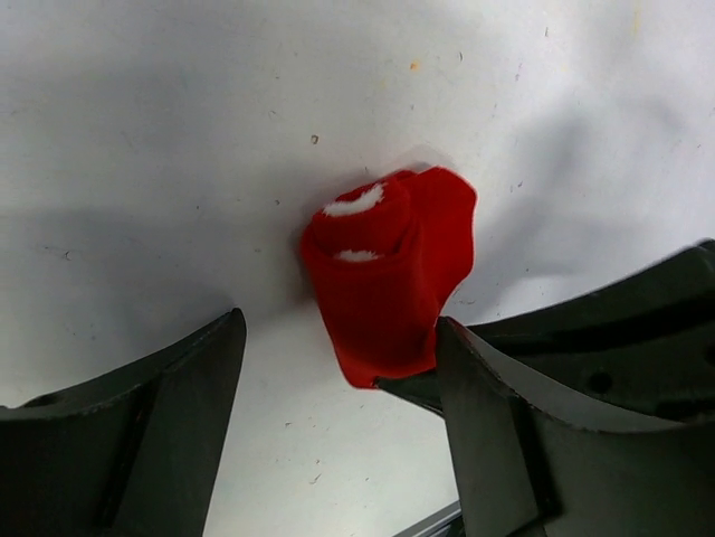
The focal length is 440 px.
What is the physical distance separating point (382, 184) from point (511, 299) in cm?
15.3

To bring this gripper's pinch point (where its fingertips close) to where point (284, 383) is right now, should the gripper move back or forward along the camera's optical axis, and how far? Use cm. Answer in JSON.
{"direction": "forward", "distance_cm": 3.3}

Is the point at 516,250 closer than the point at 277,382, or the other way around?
the point at 277,382

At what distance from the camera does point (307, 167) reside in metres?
0.140

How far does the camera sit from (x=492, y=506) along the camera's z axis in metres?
0.086

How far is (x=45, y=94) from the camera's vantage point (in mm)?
93

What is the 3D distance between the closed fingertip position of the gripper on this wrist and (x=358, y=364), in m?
0.026

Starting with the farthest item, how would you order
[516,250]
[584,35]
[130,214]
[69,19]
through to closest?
[516,250], [584,35], [130,214], [69,19]

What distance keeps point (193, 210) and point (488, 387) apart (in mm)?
91

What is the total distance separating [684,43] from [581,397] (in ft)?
0.873

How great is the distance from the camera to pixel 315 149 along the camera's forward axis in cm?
13.8

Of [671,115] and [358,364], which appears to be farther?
[671,115]

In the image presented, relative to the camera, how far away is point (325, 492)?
246 millimetres

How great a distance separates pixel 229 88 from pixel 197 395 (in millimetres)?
79

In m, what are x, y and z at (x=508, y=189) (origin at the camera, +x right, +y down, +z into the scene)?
(0.074, -0.040, 0.211)

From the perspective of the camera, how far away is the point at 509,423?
77 millimetres

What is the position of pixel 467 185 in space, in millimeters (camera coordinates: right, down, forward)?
(45, -35, 175)

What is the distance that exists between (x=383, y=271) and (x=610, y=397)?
83 millimetres

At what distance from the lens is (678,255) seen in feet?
0.485

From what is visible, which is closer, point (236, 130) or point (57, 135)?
point (57, 135)

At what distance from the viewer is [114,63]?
98 millimetres

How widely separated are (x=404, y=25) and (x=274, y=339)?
0.117m

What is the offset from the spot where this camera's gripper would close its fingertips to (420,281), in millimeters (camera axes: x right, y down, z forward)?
(29, -14, 5)

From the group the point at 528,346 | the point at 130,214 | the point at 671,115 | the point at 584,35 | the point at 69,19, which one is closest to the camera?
the point at 69,19

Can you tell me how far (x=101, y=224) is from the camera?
11.2 cm

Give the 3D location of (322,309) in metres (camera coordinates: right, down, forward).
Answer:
(-0.012, 0.014, 0.159)

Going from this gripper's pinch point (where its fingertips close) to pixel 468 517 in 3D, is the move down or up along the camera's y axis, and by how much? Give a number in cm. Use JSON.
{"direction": "down", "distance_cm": 4.2}
